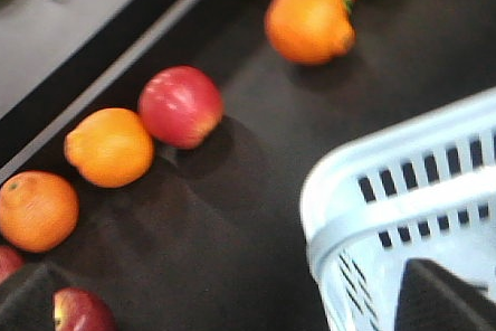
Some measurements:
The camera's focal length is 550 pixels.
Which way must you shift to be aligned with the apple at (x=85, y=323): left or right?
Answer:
Left
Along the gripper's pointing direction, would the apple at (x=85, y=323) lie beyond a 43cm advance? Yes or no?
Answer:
No
